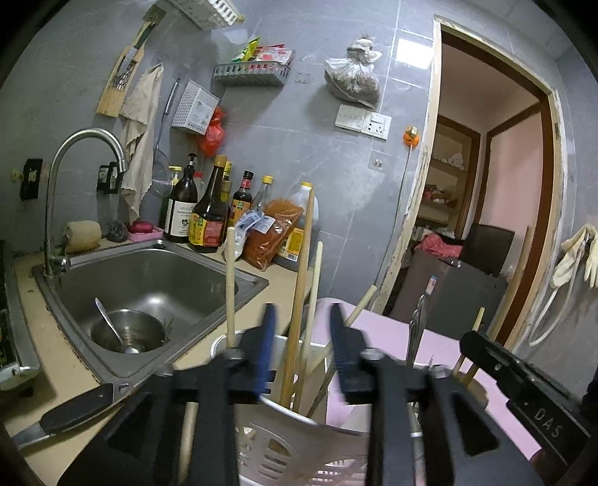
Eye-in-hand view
Which is closer: the point at (x=218, y=252), the point at (x=457, y=355)? Answer: the point at (x=457, y=355)
Which is closer: the point at (x=148, y=400), the point at (x=343, y=57)? Answer: the point at (x=148, y=400)
Which is closer: the point at (x=463, y=142), the point at (x=215, y=245)? Answer: the point at (x=215, y=245)
